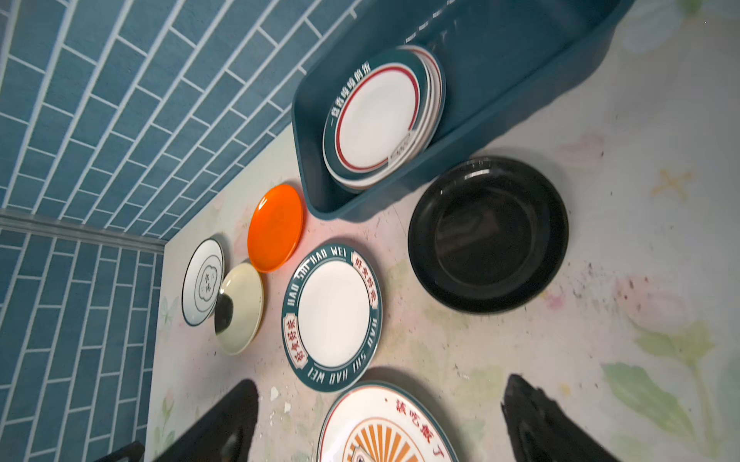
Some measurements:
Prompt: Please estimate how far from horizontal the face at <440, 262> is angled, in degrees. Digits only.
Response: 16

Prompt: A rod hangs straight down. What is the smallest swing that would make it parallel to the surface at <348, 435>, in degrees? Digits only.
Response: 64

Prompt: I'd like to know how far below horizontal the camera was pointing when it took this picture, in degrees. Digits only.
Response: 51

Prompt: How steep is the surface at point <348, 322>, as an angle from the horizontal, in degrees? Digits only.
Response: 4

